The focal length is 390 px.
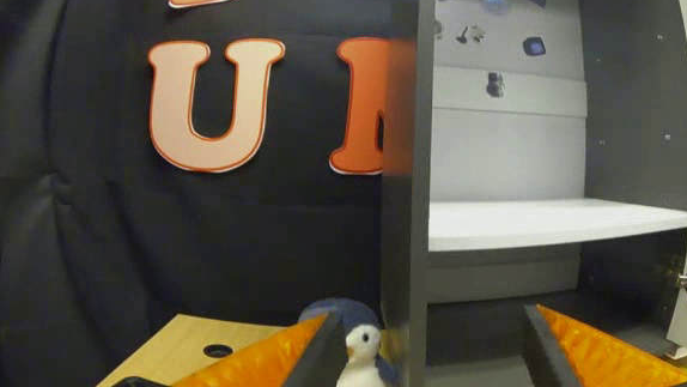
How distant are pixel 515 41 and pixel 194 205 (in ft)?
2.30

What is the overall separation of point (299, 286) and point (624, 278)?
59.3 centimetres

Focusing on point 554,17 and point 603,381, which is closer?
point 603,381

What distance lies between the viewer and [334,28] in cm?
69.9

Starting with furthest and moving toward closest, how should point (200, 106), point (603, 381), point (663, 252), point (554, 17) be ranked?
point (200, 106), point (554, 17), point (663, 252), point (603, 381)

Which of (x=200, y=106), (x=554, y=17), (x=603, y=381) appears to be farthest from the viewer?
(x=200, y=106)

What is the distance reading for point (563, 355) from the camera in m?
0.10

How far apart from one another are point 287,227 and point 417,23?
542mm

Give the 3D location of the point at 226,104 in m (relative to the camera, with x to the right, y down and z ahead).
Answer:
(-0.237, -0.188, 0.716)

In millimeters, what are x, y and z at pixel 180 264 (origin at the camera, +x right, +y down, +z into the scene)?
(-364, 183, 780)

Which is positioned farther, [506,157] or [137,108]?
[137,108]

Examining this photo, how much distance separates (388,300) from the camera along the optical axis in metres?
0.49

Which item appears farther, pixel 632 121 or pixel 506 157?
pixel 506 157

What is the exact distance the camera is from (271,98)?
2.311ft

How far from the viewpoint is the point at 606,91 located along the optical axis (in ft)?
1.58

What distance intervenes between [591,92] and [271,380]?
655mm

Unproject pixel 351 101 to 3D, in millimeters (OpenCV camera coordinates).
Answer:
(11, -193, 694)

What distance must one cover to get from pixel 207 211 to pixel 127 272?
1.008ft

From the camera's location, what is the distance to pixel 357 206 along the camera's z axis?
725 millimetres

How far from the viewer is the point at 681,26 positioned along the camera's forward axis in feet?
0.96

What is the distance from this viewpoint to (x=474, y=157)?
571 millimetres

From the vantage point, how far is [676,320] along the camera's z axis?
0.32 meters

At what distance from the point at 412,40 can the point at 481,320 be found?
45.3cm
